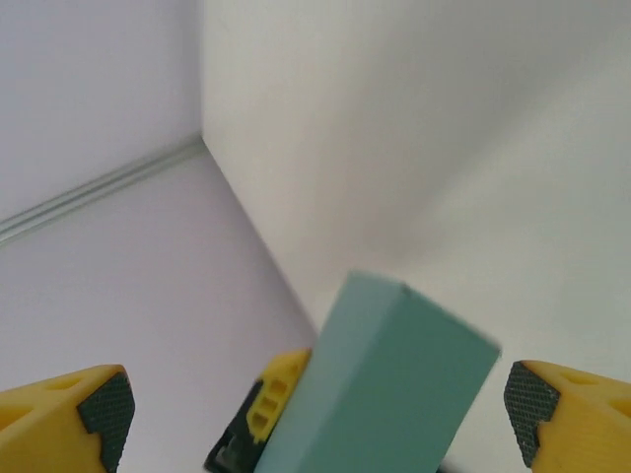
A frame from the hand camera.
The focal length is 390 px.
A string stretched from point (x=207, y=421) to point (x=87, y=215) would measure 47.7 cm.
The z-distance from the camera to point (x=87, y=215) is 77.9 cm.
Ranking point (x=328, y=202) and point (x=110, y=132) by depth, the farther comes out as point (x=110, y=132).
